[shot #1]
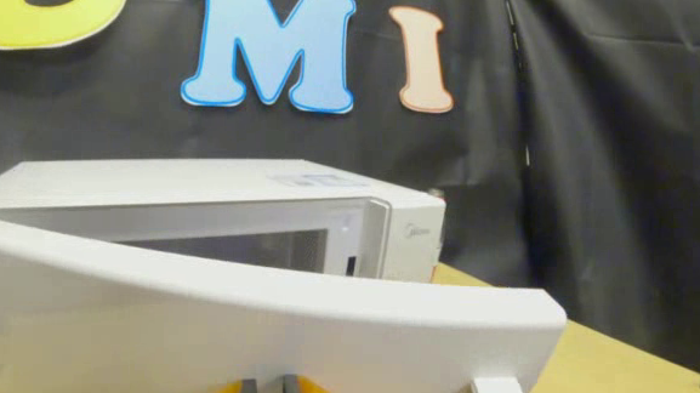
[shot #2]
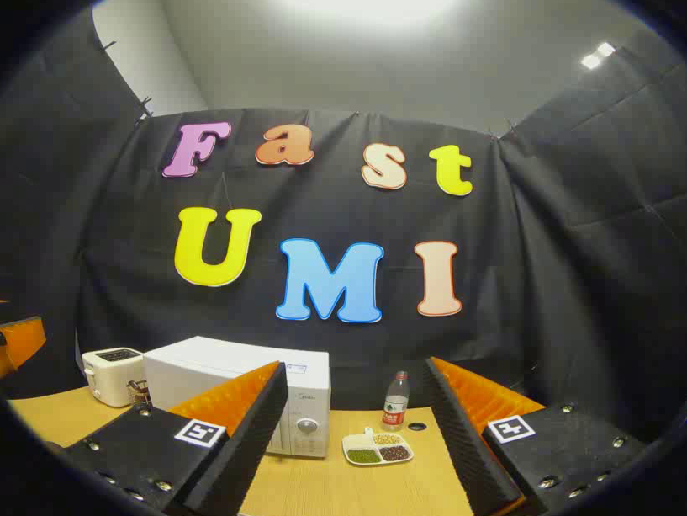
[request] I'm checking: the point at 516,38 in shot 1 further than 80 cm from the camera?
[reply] yes
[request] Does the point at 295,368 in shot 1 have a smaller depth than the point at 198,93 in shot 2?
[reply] yes
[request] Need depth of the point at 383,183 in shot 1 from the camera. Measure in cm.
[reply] 44.5 cm
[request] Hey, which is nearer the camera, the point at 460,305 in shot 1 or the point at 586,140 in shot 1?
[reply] the point at 460,305 in shot 1
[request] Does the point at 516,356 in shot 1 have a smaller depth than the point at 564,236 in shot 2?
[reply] yes
